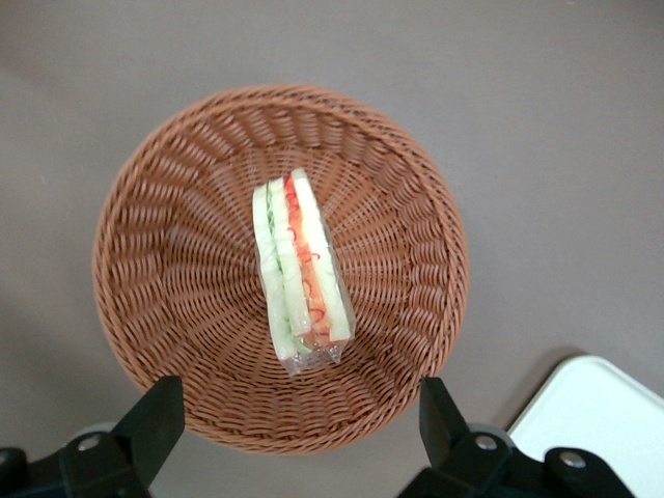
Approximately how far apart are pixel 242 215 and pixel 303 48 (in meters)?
0.15

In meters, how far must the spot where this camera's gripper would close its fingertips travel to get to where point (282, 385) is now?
0.21

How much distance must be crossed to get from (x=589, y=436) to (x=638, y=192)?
23.5cm

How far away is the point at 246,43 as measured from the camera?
345mm

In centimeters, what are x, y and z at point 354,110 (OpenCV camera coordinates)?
(1.4, -10.6, 29.6)

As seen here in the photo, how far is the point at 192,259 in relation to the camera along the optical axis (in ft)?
1.15

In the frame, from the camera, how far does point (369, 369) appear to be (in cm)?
35.5

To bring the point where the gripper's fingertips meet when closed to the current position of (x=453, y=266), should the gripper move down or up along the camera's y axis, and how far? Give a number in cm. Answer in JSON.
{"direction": "up", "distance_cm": 4.3}

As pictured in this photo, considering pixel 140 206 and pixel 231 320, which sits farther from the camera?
pixel 231 320

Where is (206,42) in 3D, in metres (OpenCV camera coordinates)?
(-0.110, -0.183, 0.344)

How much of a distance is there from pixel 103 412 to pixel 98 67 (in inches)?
12.39

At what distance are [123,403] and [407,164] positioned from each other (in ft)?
1.11

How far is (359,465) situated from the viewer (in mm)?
391

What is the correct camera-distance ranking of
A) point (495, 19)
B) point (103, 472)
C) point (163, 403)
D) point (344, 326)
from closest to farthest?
point (103, 472)
point (163, 403)
point (344, 326)
point (495, 19)

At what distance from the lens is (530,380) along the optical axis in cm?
38.2

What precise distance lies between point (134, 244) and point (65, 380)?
0.16 meters

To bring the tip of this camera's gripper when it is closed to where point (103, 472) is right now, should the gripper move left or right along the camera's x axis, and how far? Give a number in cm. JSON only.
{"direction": "left", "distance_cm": 4.2}

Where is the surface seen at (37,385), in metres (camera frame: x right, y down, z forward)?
(-0.280, 0.124, 0.378)

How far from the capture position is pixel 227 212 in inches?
13.41

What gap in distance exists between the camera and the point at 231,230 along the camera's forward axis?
0.34 metres

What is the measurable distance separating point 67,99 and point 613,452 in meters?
0.60

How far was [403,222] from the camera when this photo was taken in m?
0.35

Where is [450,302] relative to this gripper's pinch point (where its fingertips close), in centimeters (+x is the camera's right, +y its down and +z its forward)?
(10.2, -1.5, 14.8)

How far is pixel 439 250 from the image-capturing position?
1.051 feet

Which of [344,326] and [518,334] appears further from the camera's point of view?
[518,334]

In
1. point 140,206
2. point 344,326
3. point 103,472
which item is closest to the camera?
point 103,472
